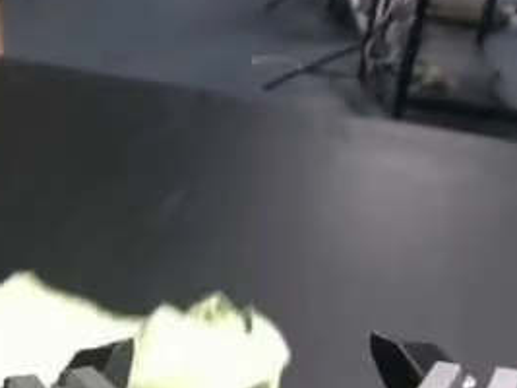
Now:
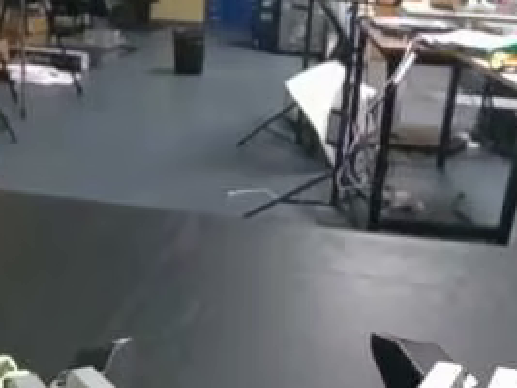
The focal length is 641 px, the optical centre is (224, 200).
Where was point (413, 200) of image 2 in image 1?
[445, 78]
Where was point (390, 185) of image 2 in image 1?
[422, 59]
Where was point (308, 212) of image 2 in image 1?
[333, 85]
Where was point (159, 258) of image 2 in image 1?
[146, 139]
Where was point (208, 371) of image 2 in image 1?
[181, 271]
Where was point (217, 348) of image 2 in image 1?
[195, 245]
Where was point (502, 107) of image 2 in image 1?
out of view
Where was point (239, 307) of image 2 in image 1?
[225, 199]
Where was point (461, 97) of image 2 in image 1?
out of view
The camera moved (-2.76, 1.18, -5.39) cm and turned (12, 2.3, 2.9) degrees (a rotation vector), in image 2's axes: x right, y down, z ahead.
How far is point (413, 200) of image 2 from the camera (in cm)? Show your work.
Same point in image 1: (445, 78)
Lens distortion: small
Corrected for the turn = (445, 78) rotated by (-12, -2.3, -2.9) degrees = (410, 204)
Parallax in y = 204 - 200 = 4 px, too small to triangulate
Depth by eye: about 287.2 cm
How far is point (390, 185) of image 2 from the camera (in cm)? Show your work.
Same point in image 1: (422, 59)
Lens distortion: small
Corrected for the turn = (422, 59) rotated by (-12, -2.3, -2.9) degrees = (386, 187)
Parallax in x = 386 - 390 = -4 px, too small to triangulate
Depth by eye: about 303.0 cm
